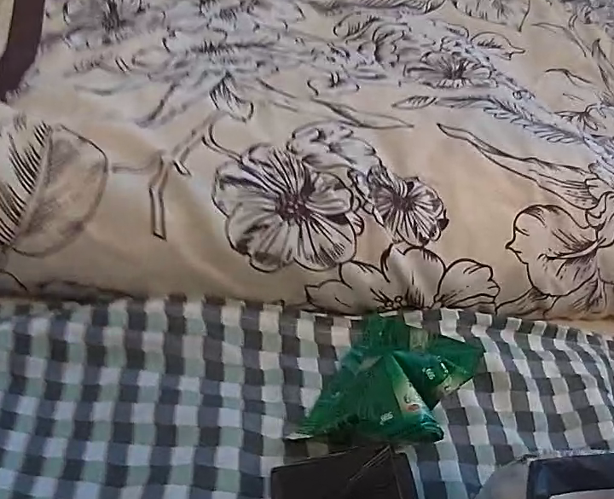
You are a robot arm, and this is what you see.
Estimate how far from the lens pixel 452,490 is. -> About 0.192 m
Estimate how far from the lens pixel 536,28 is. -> About 0.461 m
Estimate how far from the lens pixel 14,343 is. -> About 0.222 m
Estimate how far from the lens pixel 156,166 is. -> About 0.256 m
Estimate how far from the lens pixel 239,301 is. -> About 0.258 m
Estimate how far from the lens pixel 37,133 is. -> About 0.260 m
